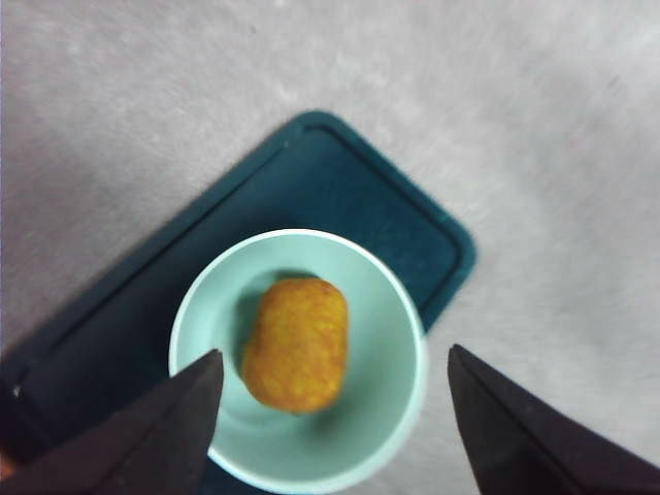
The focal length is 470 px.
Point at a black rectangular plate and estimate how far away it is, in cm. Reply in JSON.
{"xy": [315, 175], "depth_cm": 32.4}
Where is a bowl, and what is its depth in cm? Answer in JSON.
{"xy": [324, 451], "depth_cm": 23.2}
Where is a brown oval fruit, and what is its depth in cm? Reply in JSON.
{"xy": [294, 356], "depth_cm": 23.6}
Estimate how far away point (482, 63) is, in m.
0.406
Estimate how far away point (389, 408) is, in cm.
23.6
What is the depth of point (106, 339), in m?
0.255
